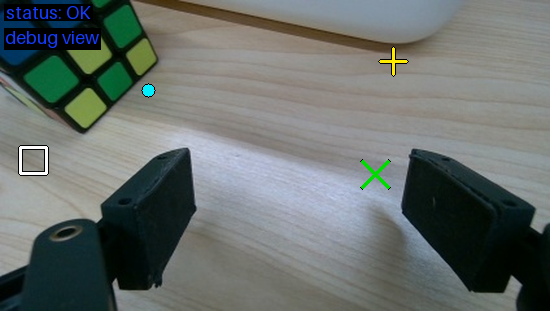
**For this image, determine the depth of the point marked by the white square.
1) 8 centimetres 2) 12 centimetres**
2

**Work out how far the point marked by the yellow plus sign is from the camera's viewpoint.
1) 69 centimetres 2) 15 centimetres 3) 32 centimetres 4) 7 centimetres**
2

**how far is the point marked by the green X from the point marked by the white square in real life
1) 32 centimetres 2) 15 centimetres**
2

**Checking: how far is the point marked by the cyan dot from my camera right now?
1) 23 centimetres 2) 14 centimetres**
2

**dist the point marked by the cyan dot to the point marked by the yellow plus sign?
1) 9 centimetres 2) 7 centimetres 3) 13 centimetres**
3

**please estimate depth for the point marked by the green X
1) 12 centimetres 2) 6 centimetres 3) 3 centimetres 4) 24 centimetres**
1

